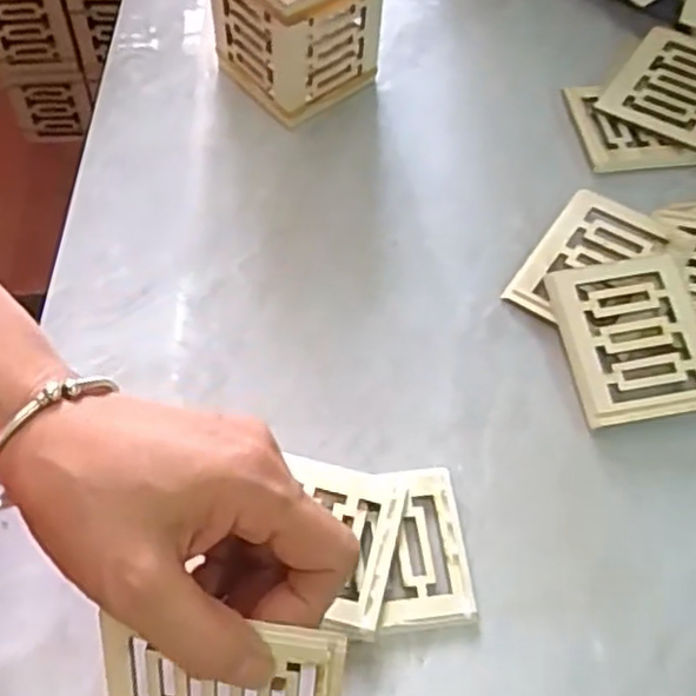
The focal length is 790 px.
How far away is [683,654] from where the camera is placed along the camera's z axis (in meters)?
0.31

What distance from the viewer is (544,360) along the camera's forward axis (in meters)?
0.38

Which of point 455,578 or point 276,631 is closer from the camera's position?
point 276,631

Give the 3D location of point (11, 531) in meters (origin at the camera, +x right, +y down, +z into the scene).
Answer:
(-0.138, 0.076, 0.324)

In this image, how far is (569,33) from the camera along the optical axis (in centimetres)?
49.3

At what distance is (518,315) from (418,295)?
51 millimetres

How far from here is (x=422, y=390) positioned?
37.1cm

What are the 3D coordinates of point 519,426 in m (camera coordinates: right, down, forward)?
(0.079, 0.036, 0.361)

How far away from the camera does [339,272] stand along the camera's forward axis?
1.309 feet

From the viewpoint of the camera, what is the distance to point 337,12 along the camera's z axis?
403 mm

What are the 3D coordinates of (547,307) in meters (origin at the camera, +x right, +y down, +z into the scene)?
(0.098, -0.020, 0.388)

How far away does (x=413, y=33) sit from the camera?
0.49 meters

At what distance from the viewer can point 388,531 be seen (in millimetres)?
326

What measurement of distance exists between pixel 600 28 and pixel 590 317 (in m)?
0.23

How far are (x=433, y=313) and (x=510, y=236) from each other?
0.06 meters

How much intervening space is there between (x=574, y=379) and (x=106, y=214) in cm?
25.1

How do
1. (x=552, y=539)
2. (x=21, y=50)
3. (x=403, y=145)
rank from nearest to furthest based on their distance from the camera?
(x=552, y=539), (x=403, y=145), (x=21, y=50)

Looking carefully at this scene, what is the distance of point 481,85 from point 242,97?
0.466ft

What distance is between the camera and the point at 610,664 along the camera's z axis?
310 millimetres

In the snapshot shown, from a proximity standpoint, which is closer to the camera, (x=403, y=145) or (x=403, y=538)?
(x=403, y=538)

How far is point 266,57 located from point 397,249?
12.6 cm

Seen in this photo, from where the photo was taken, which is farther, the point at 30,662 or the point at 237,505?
the point at 30,662

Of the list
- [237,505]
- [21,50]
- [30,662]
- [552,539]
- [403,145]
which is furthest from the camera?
[21,50]
